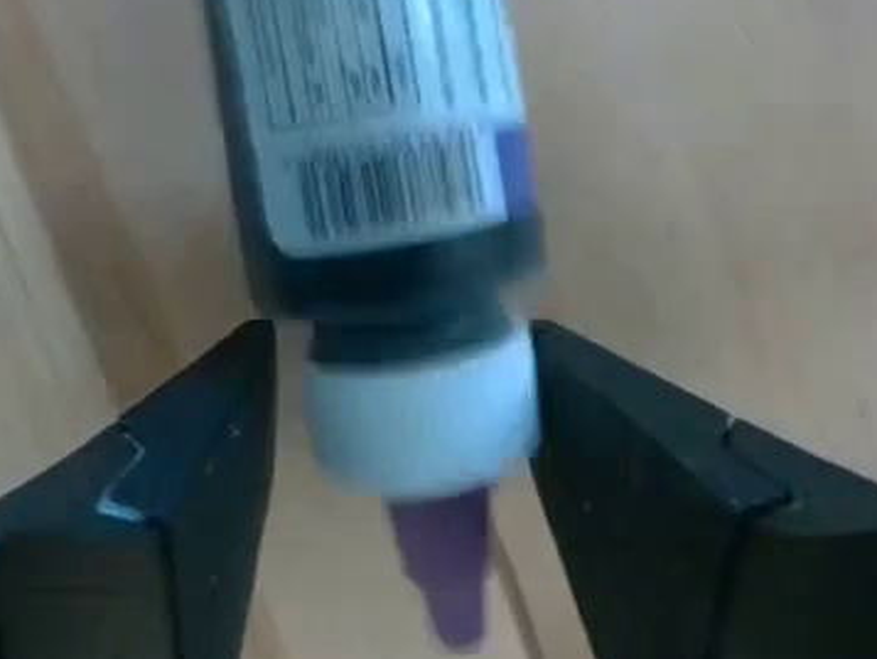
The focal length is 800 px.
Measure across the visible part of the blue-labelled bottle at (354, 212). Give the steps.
True size ≈ 3.2 cm
Opposite edges: (241, 230), (532, 186)
Size in pixels = √((532 - 241)² + (230 - 186)²) = 294 px
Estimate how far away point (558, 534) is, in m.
0.092
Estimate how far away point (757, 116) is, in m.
0.108
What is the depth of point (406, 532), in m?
0.099
